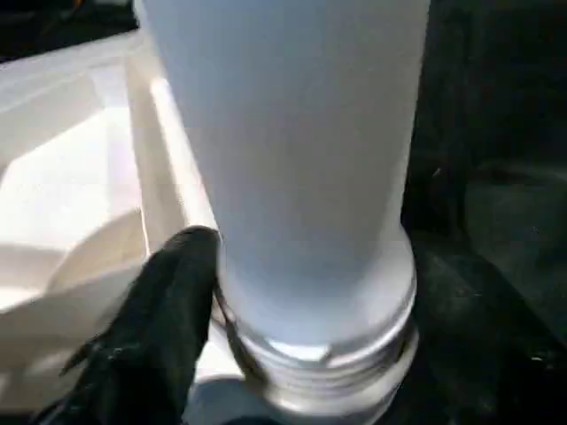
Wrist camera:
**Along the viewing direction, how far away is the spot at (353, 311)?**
approximately 8 centimetres

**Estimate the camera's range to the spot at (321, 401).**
approximately 8 centimetres

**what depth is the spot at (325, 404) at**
approximately 8 centimetres

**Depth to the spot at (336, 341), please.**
approximately 8 centimetres

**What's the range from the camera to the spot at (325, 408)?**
approximately 9 centimetres

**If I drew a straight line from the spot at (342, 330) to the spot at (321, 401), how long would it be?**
approximately 2 centimetres

